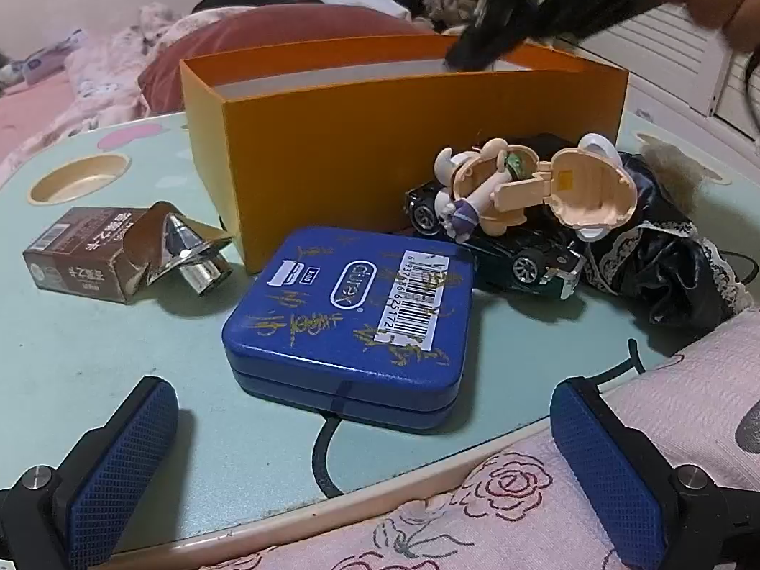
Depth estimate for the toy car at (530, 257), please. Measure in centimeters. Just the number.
13.9
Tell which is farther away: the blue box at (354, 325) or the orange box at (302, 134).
orange box
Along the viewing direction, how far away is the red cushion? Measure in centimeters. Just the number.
40.5
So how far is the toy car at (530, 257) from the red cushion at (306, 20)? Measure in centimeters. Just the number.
37.6
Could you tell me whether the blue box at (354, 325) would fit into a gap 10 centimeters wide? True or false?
true
